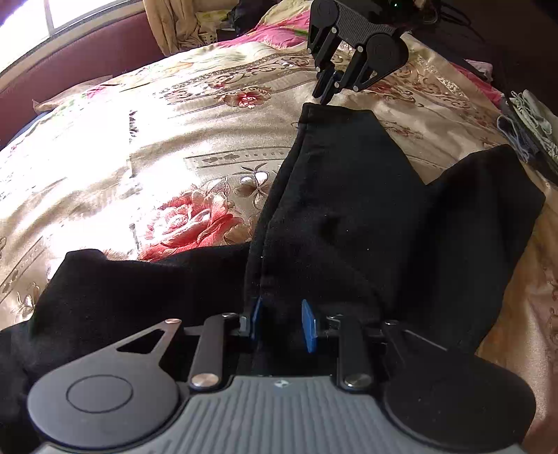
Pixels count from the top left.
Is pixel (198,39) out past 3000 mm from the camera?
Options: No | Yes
No
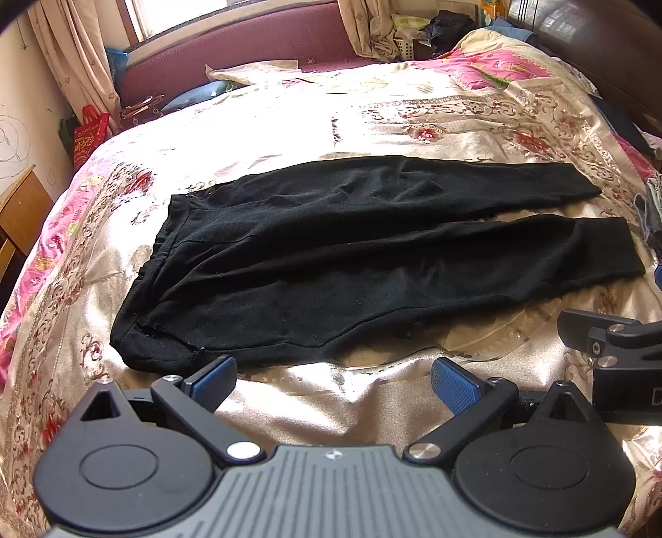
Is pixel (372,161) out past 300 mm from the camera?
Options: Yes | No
Yes
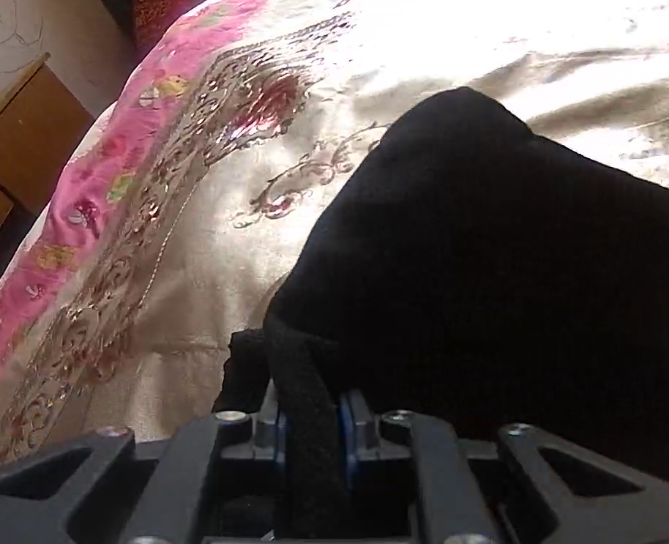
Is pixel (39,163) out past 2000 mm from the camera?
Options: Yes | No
No
